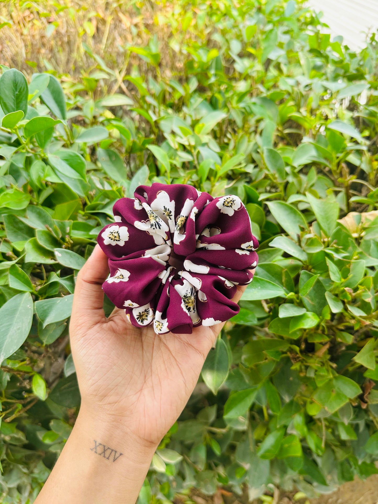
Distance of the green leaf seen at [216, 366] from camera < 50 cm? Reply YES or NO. YES
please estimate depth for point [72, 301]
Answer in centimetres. 28.9 cm
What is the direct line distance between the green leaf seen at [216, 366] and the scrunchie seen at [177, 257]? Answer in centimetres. 9.5 cm
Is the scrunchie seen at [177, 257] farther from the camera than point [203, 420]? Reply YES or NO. NO
